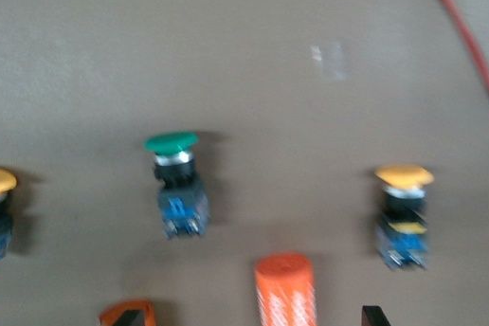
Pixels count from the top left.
Question: Splitting the image with a vertical line between the yellow button at (404, 217) and the green button at (177, 183), is the yellow button at (404, 217) in the right or left part?
Answer: right

Question: In the camera image, which one lacks the other on its right side: the yellow button at (404, 217) or the green button at (177, 183)?
Answer: the yellow button

